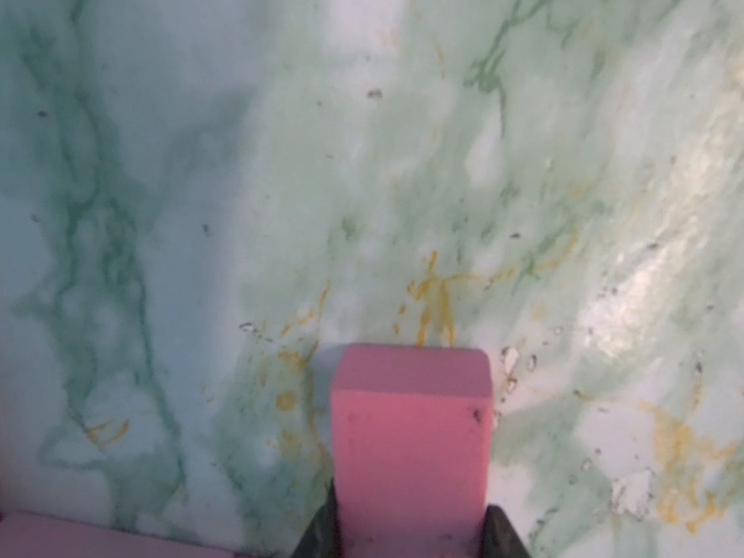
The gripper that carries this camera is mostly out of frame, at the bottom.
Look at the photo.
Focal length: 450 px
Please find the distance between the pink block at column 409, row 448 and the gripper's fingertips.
Close to 26 millimetres.
